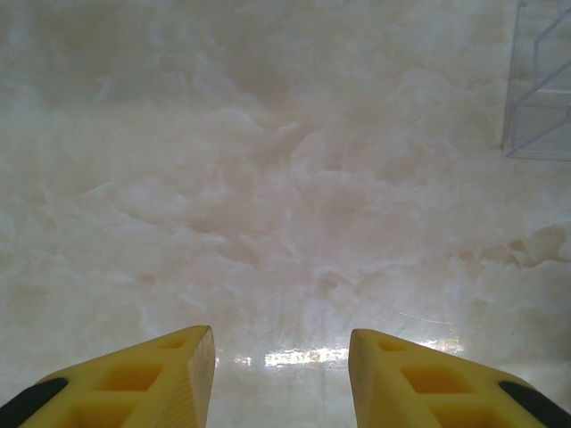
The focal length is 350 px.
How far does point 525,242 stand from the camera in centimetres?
23.9

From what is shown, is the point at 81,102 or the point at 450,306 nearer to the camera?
the point at 81,102

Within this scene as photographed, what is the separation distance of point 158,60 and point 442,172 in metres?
0.197

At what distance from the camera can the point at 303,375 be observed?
0.803 ft

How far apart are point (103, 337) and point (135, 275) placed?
4.9 centimetres

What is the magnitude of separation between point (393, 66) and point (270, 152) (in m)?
0.096

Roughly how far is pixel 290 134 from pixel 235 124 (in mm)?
35

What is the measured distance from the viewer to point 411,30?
221 mm

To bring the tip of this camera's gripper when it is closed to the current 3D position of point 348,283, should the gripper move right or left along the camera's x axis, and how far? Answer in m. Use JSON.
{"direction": "right", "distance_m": 0.046}

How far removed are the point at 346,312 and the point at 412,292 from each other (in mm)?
47

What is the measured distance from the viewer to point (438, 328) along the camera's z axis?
24.4 cm

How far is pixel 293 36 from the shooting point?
0.219m

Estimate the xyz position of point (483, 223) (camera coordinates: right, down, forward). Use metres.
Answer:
(0.138, 0.004, 0.237)

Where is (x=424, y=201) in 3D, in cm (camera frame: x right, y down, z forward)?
(9.7, -1.1, 23.4)

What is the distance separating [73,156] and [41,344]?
130mm

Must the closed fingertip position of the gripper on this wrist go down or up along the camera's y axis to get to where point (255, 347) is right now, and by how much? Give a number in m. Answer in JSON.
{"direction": "down", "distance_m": 0.056}

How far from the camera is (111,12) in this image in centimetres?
21.4

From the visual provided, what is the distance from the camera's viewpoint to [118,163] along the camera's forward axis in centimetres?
22.5

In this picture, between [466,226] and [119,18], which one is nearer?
[119,18]

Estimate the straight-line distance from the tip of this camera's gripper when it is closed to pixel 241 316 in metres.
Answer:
0.151

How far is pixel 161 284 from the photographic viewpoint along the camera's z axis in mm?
235

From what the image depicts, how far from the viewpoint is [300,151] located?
0.228 m

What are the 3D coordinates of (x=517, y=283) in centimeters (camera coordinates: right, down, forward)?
(16.6, 4.6, 24.2)

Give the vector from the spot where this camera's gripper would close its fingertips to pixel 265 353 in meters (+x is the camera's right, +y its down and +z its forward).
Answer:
(-0.011, 0.060, 0.148)
